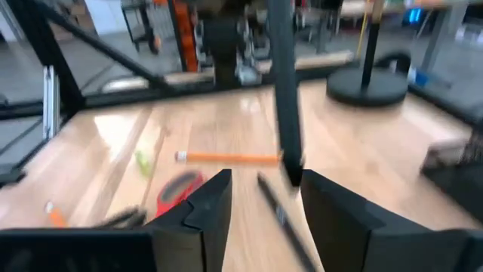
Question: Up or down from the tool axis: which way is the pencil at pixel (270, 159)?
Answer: Down.

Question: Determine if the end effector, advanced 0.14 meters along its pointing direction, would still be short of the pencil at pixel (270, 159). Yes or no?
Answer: Yes.

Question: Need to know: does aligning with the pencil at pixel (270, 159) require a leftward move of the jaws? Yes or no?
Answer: No.

